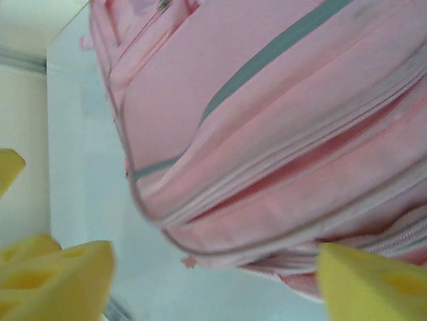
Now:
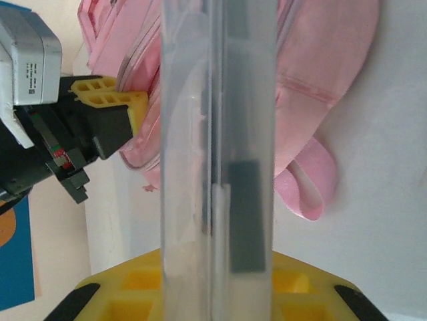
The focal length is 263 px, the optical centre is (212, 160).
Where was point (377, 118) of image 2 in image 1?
out of view
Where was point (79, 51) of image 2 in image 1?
[61, 35]
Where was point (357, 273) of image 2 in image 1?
out of view
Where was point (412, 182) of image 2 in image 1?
out of view
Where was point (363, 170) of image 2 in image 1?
out of view
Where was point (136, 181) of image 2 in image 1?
[138, 218]
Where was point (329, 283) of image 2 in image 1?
on the gripper
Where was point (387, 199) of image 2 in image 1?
out of view
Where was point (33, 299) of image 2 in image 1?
out of view
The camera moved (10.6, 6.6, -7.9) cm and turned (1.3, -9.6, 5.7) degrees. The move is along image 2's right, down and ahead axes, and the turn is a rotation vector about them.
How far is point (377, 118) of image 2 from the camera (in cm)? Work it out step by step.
In image 1: out of view, so can't triangulate
Depth: about 18.7 cm
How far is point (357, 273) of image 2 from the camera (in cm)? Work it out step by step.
In image 1: out of view, so can't triangulate
Depth: about 19.9 cm
